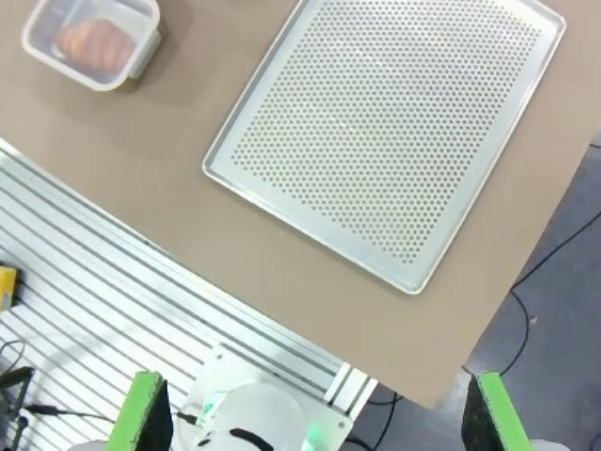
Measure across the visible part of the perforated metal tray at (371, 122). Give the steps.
Real size ~ 30.8 cm
Edges: (279, 34), (495, 161)
Apparent size = sqrt((495 - 279)**2 + (161 - 34)**2) = 251 px
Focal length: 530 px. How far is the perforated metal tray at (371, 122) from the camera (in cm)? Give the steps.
Depth = focal length * real size / apparent size = 530 * 30.8 / 251 = 65.0 cm
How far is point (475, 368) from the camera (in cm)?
148.2
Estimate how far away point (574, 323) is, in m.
1.45
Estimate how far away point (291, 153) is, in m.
0.64
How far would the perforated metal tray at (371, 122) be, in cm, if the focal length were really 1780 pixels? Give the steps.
Depth = focal length * real size / apparent size = 1780 * 30.8 / 251 = 218.4 cm
